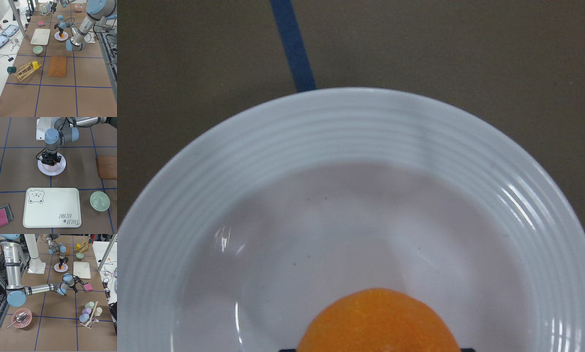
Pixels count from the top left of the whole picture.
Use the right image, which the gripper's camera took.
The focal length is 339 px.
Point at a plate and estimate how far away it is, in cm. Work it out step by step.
Location: (358, 146)
Edge pixels: (124, 220), (577, 220)
Apparent size = 577 − 124 = 453 px
Actual size ≈ 19.0 cm
Distance from the camera = focal length × actual size / apparent size = 339 × 19.0 / 453 = 14.2 cm
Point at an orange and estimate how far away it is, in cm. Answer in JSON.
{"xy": [376, 322], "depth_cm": 13.5}
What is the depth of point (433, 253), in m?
0.170
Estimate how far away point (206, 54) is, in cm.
16.3
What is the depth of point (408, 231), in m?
0.169
